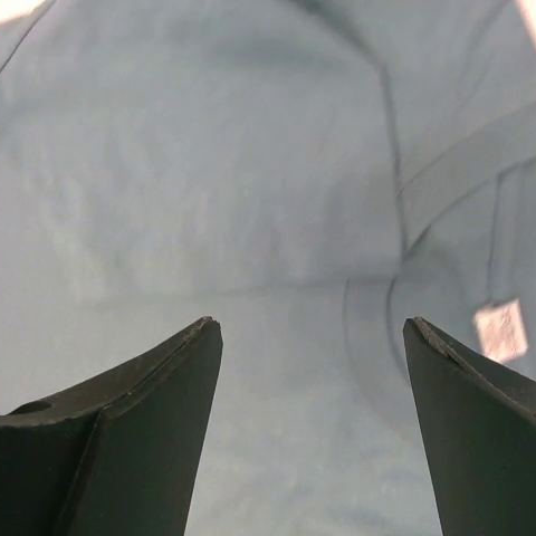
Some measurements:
> What's the distance to the white label from the camera position?
A. 0.098 m
B. 0.209 m
B
> Sighting down the gripper, is the white label within 0.04 m of that line?
A. No
B. Yes
A
